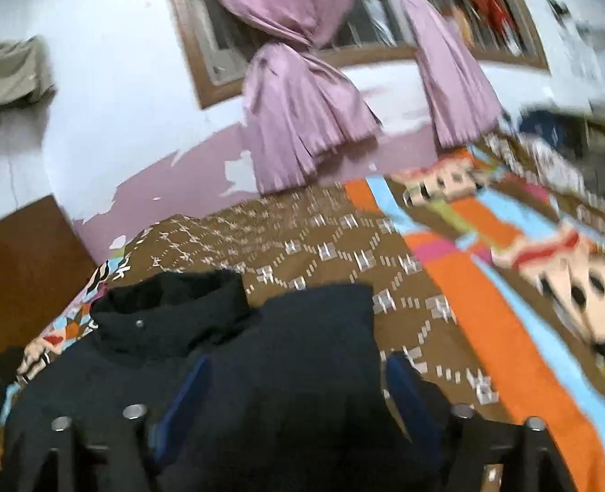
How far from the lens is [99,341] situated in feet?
1.065

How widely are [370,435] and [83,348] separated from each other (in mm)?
419

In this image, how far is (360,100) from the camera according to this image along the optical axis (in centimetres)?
92.7

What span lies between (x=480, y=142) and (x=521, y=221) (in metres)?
0.550

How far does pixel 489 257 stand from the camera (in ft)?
1.197

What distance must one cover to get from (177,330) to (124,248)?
777 mm

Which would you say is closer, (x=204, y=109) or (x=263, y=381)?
(x=263, y=381)

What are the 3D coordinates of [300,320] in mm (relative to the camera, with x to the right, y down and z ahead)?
(-2, 76, 280)

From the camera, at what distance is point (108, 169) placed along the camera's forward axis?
1.017 meters

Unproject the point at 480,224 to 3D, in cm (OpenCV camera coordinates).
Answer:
(40.8, -6.3, 55.0)

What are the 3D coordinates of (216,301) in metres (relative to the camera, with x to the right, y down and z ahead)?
(-0.102, 0.065, 0.316)

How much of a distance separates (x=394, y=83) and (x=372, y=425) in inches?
45.04

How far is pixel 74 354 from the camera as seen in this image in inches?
11.89

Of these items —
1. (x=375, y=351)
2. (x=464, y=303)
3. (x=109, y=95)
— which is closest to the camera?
(x=375, y=351)

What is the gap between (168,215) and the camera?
1.123m

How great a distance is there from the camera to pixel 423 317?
257mm

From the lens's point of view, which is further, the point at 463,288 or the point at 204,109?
the point at 204,109

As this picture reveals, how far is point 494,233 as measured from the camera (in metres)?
0.496

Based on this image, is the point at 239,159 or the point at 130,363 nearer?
the point at 130,363

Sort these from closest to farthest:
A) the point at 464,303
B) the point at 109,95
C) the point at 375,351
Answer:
the point at 375,351 → the point at 464,303 → the point at 109,95

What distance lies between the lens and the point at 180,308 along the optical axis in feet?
1.036

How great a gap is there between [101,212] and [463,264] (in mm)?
1415

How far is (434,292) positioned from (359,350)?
127mm
